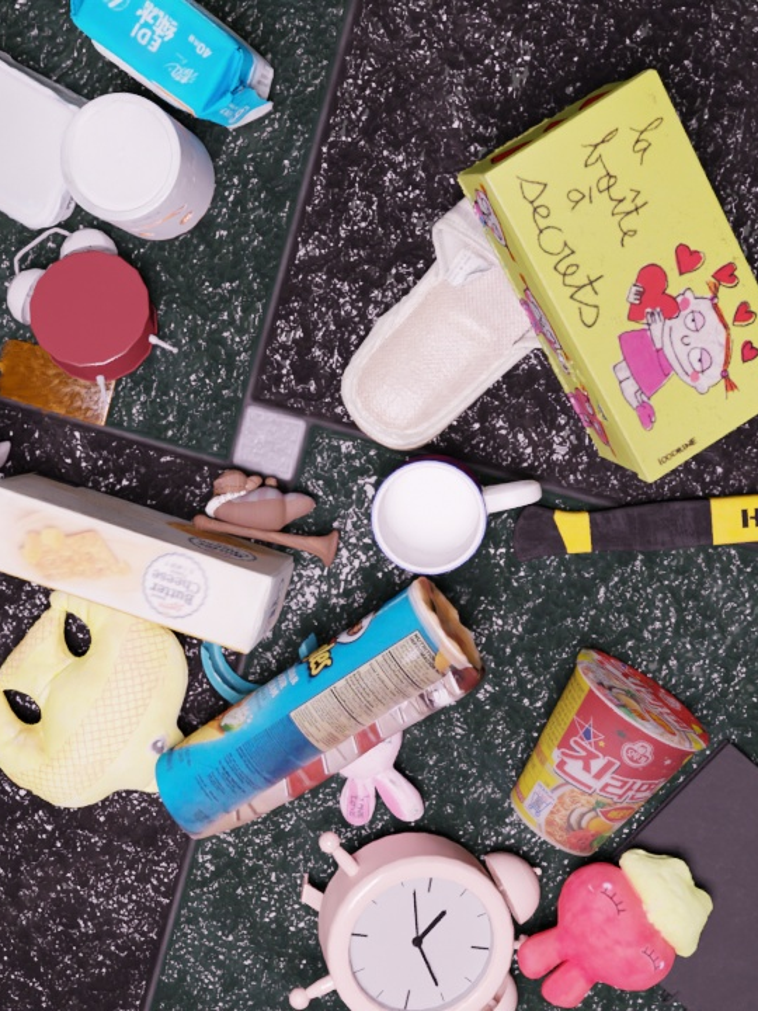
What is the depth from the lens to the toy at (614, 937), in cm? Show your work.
Edge pixels: (540, 991), (688, 866)
True size across the line of sight: about 13.1 cm
Size in pixels = sqrt((688 - 540)^2 + (991 - 866)^2) = 194 px
Focal length: about 1290 px
Depth = focal length * true size / size in pixels = 1290 * 13.1 / 194 = 87.1 cm
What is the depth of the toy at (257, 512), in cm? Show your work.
Edge pixels: (193, 517), (335, 557)
True size across the line of sight: about 10.4 cm
Size in pixels = sqrt((335 - 193)^2 + (557 - 517)^2) = 148 px
Depth = focal length * true size / size in pixels = 1290 * 10.4 / 148 = 90.6 cm
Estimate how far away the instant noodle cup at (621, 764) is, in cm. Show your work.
Edge pixels: (658, 683), (522, 820)
True size across the line of sight: about 13.0 cm
Size in pixels = sqrt((658 - 522)^2 + (820 - 683)^2) = 193 px
Depth = focal length * true size / size in pixels = 1290 * 13.0 / 193 = 86.9 cm
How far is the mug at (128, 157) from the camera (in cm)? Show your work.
Edge pixels: (61, 168), (214, 168)
True size across the line of sight: about 10.2 cm
Size in pixels = 214 - 61 = 153 px
Depth = focal length * true size / size in pixels = 1290 * 10.2 / 153 = 86.0 cm
